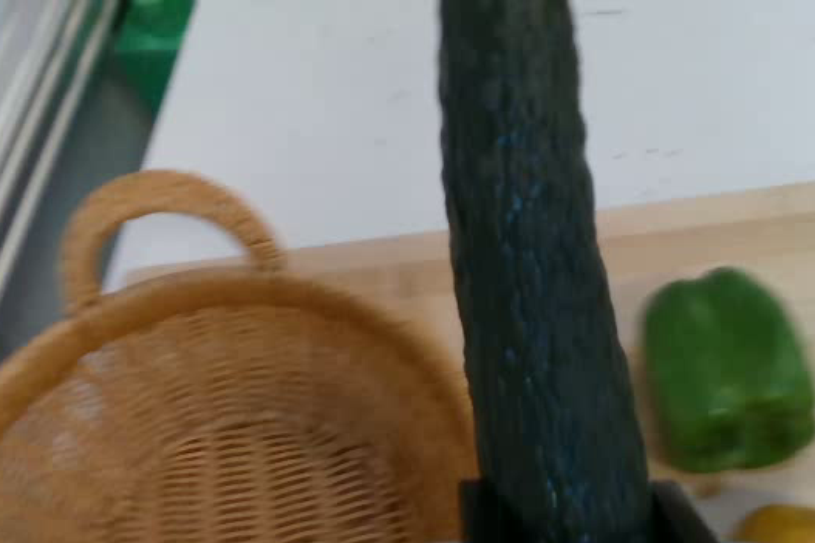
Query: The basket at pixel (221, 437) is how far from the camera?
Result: 47.8 cm
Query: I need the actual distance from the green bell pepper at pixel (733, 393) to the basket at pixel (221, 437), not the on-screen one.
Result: 24.7 cm
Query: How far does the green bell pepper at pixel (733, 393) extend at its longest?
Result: 8.8 cm
